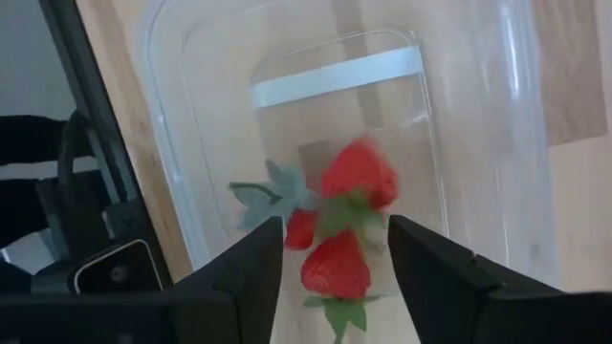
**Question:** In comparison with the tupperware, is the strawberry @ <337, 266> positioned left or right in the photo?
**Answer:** left

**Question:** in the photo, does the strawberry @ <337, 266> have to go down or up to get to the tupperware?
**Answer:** up

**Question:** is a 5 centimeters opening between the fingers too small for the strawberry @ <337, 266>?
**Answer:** No.

